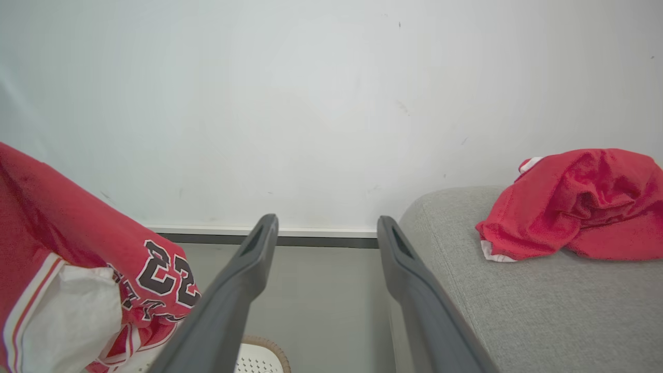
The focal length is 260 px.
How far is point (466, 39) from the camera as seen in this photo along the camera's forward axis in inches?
19.86

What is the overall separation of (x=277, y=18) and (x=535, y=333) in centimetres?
65.3

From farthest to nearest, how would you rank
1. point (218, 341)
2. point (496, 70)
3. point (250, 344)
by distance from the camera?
point (496, 70), point (250, 344), point (218, 341)

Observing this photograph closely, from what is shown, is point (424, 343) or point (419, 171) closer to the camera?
point (424, 343)

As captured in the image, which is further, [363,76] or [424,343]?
[363,76]

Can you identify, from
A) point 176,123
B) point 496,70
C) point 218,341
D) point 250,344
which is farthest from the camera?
point 176,123

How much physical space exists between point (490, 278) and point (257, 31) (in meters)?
0.617

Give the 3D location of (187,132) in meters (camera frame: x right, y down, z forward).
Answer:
(-0.377, -0.194, 0.658)

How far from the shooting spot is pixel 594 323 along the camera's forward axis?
195 millimetres

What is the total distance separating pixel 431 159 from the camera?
64.5 cm

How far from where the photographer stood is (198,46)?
55.2 centimetres

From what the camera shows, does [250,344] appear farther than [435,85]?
No

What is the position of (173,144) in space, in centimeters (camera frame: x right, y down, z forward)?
(-42.7, -16.8, 67.8)

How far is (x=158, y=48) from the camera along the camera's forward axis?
0.558 metres

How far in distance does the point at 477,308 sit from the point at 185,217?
32.79 inches

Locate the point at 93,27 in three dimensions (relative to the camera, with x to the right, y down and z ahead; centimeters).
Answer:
(-54.7, -41.4, 54.0)

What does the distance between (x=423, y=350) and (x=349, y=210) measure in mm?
686

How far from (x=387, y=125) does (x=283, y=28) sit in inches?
12.15

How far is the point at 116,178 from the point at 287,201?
0.528 meters

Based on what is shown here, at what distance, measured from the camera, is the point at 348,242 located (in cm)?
80.1

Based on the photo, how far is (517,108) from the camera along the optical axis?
56.3 cm

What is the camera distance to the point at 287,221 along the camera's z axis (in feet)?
2.572

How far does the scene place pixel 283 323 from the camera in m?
0.598
